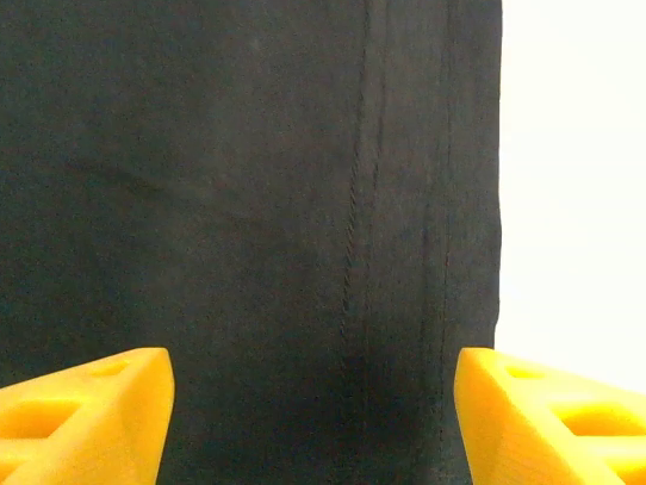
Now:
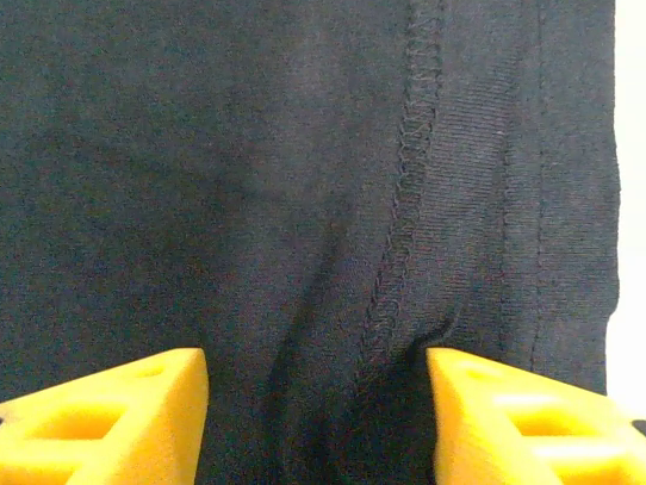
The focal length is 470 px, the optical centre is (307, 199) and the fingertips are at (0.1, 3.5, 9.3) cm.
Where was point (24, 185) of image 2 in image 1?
[57, 199]
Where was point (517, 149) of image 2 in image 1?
[430, 203]
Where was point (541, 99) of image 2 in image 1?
[448, 169]
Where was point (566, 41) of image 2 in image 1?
[466, 131]
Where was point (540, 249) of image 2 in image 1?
[447, 273]
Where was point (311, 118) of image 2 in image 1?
[287, 167]
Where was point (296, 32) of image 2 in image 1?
[279, 106]
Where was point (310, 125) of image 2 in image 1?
[286, 172]
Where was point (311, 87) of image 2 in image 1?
[288, 145]
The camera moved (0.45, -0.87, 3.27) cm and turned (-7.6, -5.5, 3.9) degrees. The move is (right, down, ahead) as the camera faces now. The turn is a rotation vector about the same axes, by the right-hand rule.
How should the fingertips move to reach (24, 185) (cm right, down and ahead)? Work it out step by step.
In image 1: (57, 199)
Lens distortion: small
Without the rotation = (57, 199) rotated by (7.6, 5.5, -3.9) degrees = (109, 153)
Shift in x = 109 − 24 = 85 px
Pixels from centre = 109 − 307 = -198 px
Depth = (focal length × move right − pixels from centre × move ahead) ÷ shift = (470 × 0.45 − (-198) × 3.27) ÷ 85 = (211.5 − (-647.46)) ÷ 85 = 858.96 ÷ 85 = 10.1 cm
Right of the camera = (x − centre x) × depth ÷ focal length = (24 − 307) × 10.1 ÷ 470 = -6.1 cm
Down from the camera = (y − centre y) × depth ÷ focal length = (185 − 199) × 10.1 ÷ 470 = -0.3 cm
From the fingertips = (right, down, depth) − fingertips = (-6.1, -0.3, 10.1) − (0.1, 3.5, 9.3) = (-6.2, -3.8, 0.8) cm
Between the fingers? no
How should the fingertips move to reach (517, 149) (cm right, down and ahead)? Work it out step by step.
In image 1: (430, 203)
Lens distortion: small
Without the rotation = (430, 203) rotated by (7.6, 5.5, -3.9) degrees = (479, 129)
Shift in x = 479 − 517 = -38 px
Pixels from centre = 479 − 307 = 172 px
Depth = (focal length × move right − pixels from centre × move ahead) ÷ shift = (470 × 0.45 − 172 × 3.27) ÷ (-38) = (211.5 − 562.44) ÷ (-38) = -350.94 ÷ (-38) = 9.2 cm
Right of the camera = (x − centre x) × depth ÷ focal length = (517 − 307) × 9.2 ÷ 470 = 4.1 cm
Down from the camera = (y − centre y) × depth ÷ focal length = (149 − 199) × 9.2 ÷ 470 = -1.0 cm
From the fingertips = (right, down, depth) − fingertips = (4.1, -1.0, 9.2) − (0.1, 3.5, 9.3) = (4.0, -4.5, -0.1) cm
Between the fingers? no
